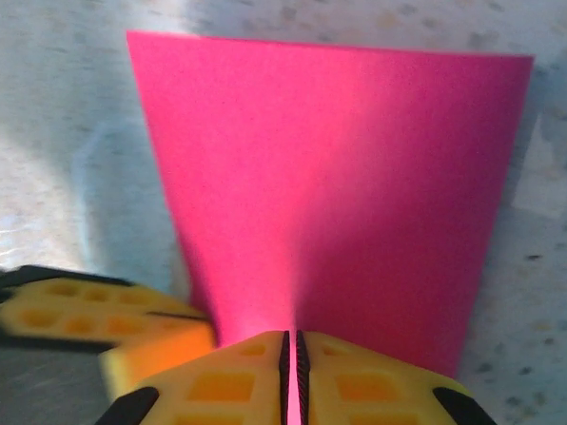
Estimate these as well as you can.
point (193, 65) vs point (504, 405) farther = point (193, 65)
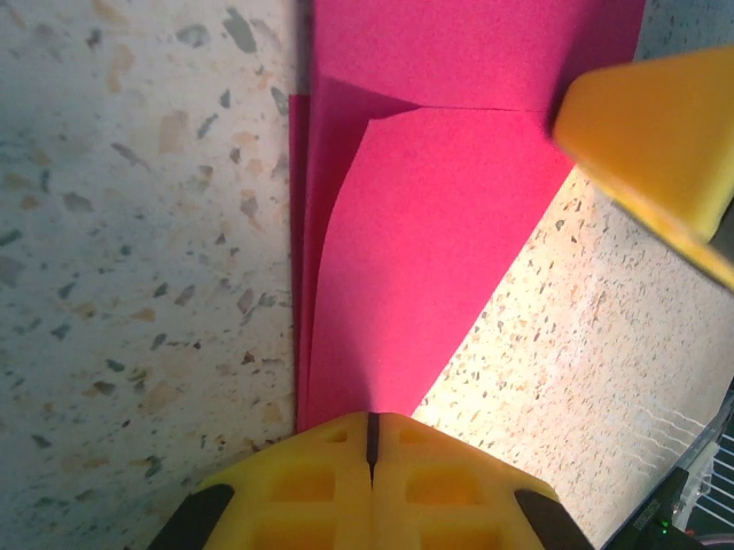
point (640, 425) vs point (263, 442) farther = point (640, 425)
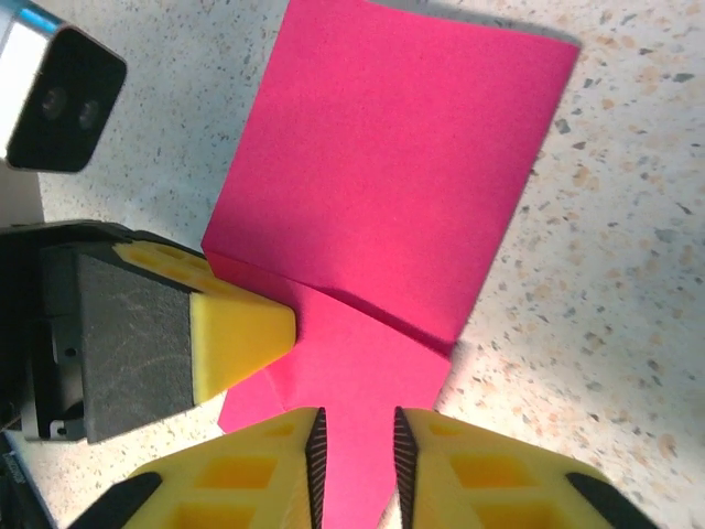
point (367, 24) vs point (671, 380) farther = point (367, 24)
